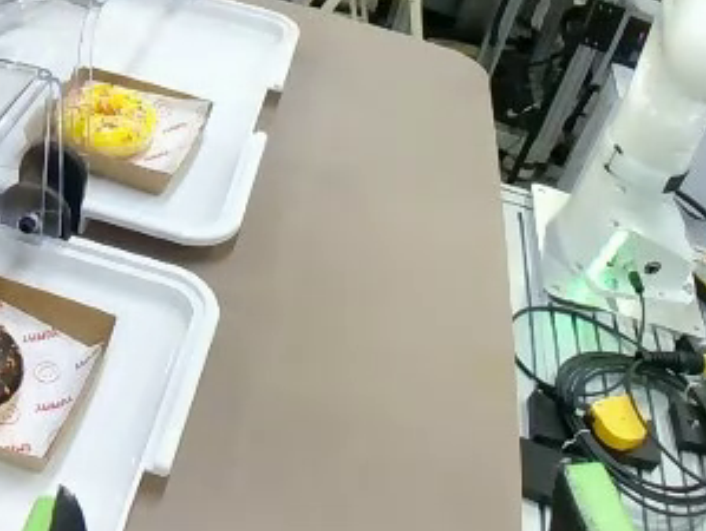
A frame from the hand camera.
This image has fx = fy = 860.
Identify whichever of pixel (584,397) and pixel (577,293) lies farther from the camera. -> pixel (577,293)
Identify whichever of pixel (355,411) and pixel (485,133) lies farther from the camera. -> pixel (485,133)
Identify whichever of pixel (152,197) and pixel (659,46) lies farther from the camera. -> pixel (659,46)
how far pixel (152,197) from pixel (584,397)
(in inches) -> 19.8
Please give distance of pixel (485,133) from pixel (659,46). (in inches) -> 9.1
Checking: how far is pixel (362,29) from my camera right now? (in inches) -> 43.3
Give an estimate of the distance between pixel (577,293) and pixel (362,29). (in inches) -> 17.2
